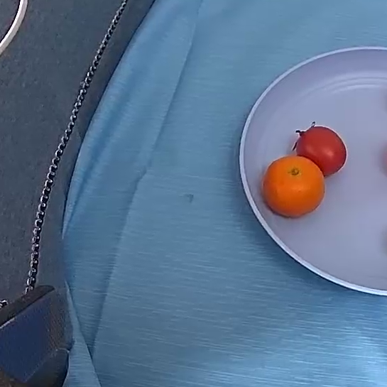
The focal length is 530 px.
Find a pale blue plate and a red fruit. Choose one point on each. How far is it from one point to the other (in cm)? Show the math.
Pale blue plate: at (312, 237), depth ~ 31.9 cm
Red fruit: at (324, 150), depth ~ 33.4 cm
Difference in the image plane ~ 5.4 cm
Depth difference = 33.4 - 31.9 = 1.5 cm
Total distance = sqrt(difference in the image plane**2 + depth difference**2) = sqrt(5.4**2 + 1.5**2) = 5.6 cm
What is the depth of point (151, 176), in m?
0.363
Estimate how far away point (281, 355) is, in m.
0.287
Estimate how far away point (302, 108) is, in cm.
36.9
